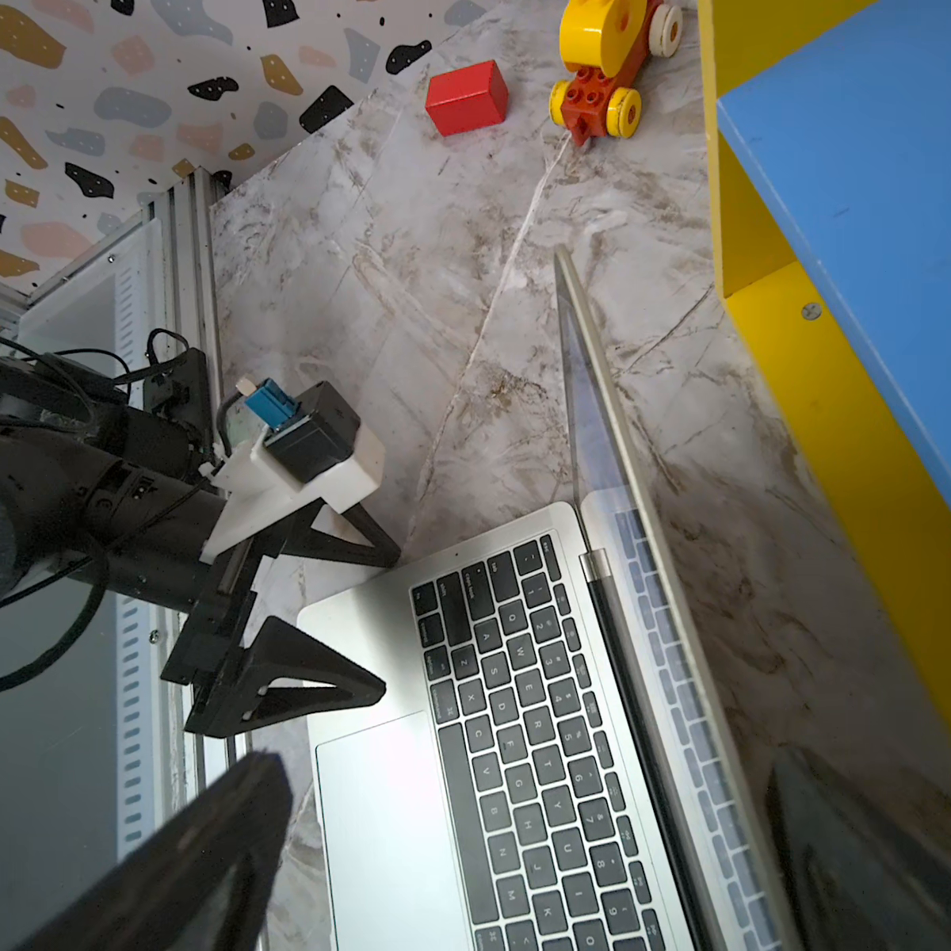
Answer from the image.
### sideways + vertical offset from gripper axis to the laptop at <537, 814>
Right 0.002 m and down 0.197 m.

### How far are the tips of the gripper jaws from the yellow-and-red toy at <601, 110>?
About 0.390 m.

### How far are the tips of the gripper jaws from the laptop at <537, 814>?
About 0.230 m.

